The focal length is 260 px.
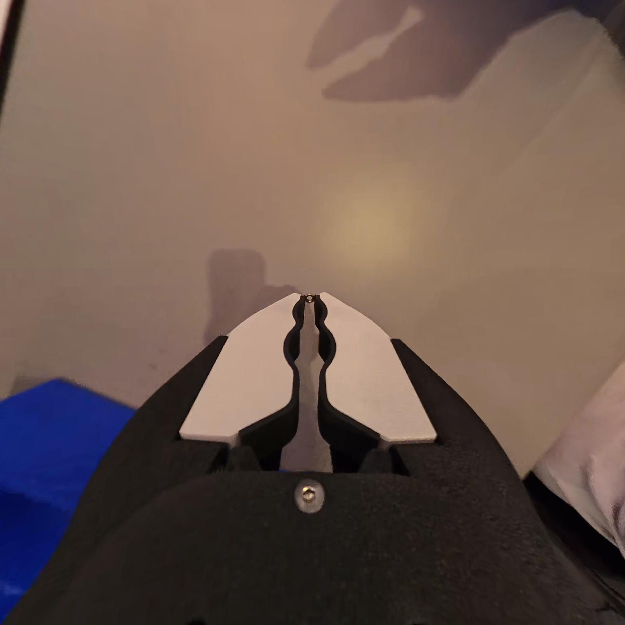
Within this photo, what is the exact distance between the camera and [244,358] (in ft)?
0.28

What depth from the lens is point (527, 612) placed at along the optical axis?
38 millimetres

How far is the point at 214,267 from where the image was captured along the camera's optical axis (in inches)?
9.06

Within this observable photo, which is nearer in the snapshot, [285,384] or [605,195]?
[285,384]

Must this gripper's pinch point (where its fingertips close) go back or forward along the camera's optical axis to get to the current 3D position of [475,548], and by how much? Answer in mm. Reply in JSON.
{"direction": "back", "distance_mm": 101}

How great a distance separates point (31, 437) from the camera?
0.19 meters

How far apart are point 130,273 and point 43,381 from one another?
0.14 metres

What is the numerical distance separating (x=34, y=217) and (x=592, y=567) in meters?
0.84

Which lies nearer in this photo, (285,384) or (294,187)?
(285,384)

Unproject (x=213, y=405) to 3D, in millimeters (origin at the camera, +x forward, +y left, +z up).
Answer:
(71, 27, -25)

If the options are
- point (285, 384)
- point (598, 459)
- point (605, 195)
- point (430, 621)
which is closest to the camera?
point (430, 621)

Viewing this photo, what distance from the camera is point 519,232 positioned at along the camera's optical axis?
22.7cm

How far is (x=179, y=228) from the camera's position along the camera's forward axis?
0.22 m

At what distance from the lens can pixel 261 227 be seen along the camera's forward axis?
0.22m

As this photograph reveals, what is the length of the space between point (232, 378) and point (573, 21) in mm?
336

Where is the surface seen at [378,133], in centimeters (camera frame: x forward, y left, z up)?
(20.8, -5.2, 14.2)

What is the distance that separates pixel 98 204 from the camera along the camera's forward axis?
217 millimetres

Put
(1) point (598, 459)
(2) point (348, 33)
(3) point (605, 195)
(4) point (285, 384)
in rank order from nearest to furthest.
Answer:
(4) point (285, 384) → (2) point (348, 33) → (3) point (605, 195) → (1) point (598, 459)

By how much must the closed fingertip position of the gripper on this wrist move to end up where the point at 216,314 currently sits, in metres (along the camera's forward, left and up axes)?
(0.096, 0.087, -0.010)

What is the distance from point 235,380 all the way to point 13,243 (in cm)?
28.4

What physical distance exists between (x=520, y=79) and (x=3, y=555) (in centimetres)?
63.0

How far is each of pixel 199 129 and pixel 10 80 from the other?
0.14m

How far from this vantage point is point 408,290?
0.779 ft

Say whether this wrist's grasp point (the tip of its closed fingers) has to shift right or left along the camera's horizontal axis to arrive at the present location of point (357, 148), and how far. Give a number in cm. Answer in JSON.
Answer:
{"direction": "right", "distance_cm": 3.7}

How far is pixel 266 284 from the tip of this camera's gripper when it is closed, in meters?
0.10

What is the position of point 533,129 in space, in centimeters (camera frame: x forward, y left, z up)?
(20.8, -17.5, 14.6)
